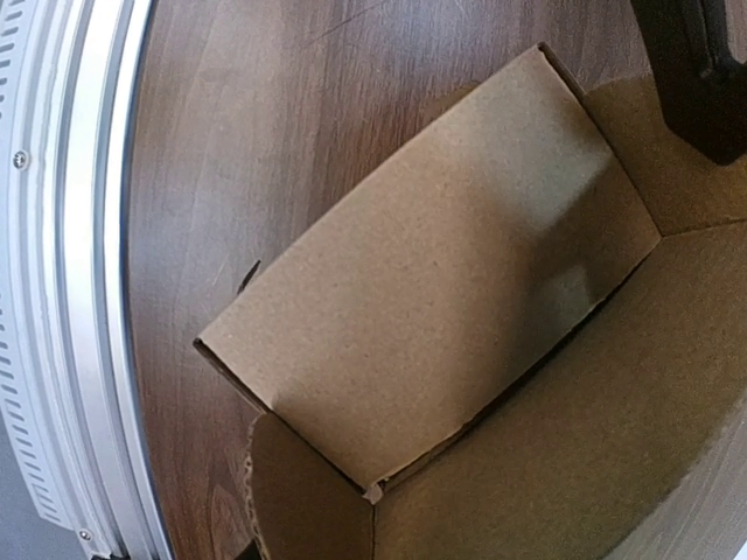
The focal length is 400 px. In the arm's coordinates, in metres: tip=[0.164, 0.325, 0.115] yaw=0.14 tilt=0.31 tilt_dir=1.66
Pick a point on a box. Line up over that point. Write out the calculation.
Box: pixel (491, 358)
Spot straight below the gripper: (385, 489)
Offset right in the picture ≈ 0.027 m
Offset up in the picture ≈ 0.033 m
Picture right, in the arm's axes = (cos(yaw), sin(yaw)) = (cos(0.14), sin(0.14)) = (0.990, 0.140)
Picture up, in the arm's axes = (-sin(yaw), cos(yaw)) = (-0.140, 0.990)
Move = offset right · picture right + offset up · picture up = 0.027 · (0.990, 0.140) + 0.033 · (-0.140, 0.990) = (0.022, 0.036) m
Goal = tip + move = (0.164, 0.325) + (0.022, 0.036) = (0.186, 0.361) m
Length of the move = √(0.022² + 0.036²) = 0.042 m
Lined up before the move (within 0.02 m)? 0.042 ≥ 0.02, so no
